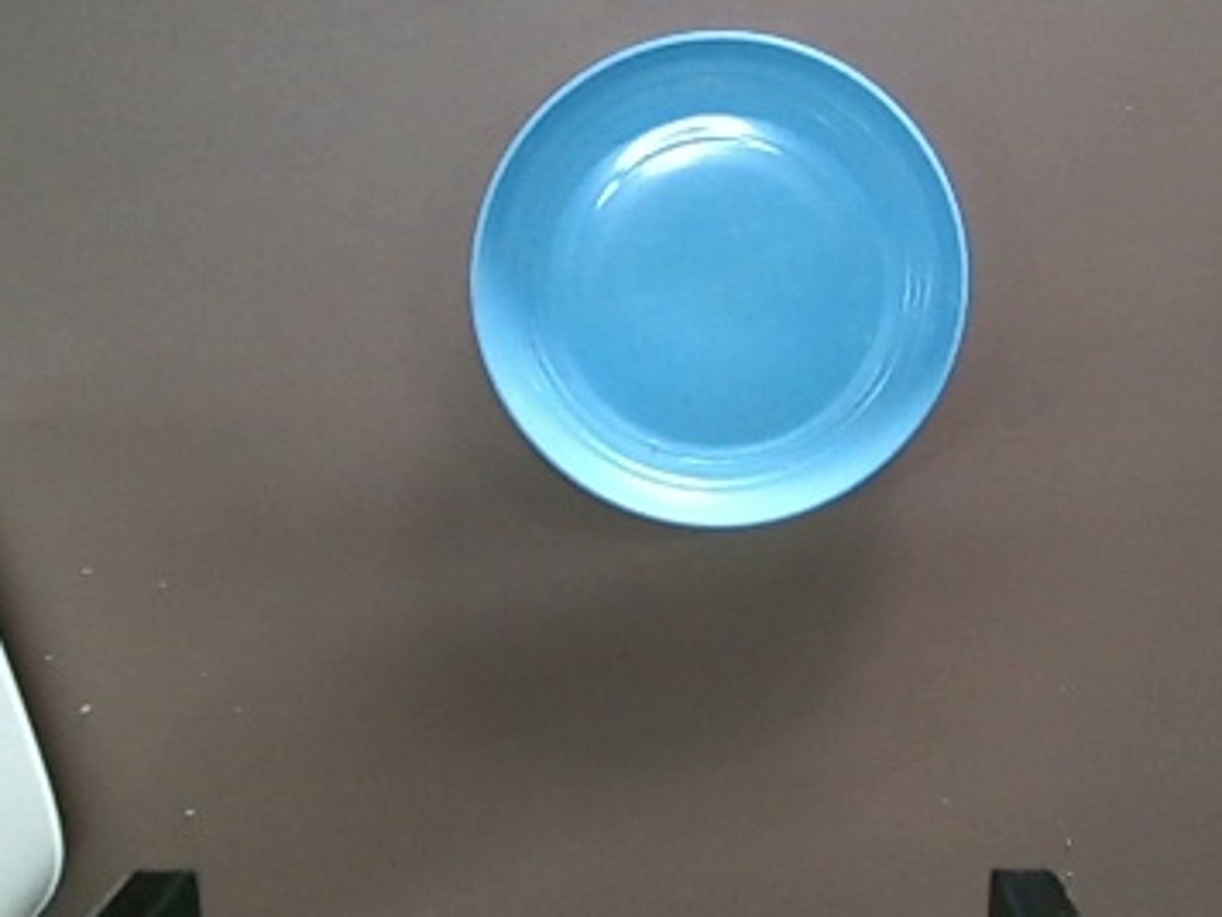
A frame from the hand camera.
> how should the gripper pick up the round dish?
grip it gently by the rim
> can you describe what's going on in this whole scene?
an empty, shiny blue round dish sits on a plain brown surface with a few tiny pale specks scattered around. part of a white object with a rounded corner pokes in at the left edge. two dark gripper tips show at the bottom.
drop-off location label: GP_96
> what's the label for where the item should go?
the item should go to GP_96.
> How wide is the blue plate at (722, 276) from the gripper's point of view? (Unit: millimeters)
Approx. 199 millimetres
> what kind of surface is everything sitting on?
a plain brown surface
